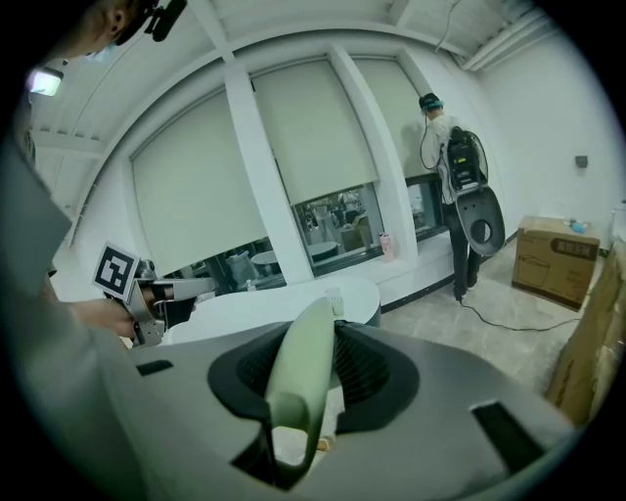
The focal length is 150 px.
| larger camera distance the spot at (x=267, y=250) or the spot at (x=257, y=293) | The spot at (x=267, y=250). |
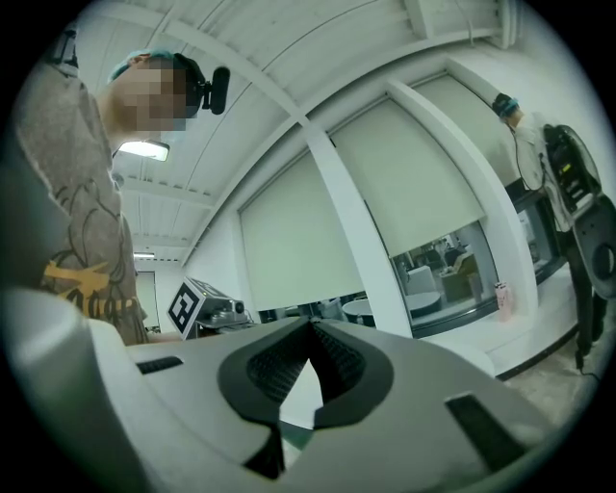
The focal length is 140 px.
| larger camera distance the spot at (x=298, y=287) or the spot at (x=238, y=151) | The spot at (x=238, y=151). |
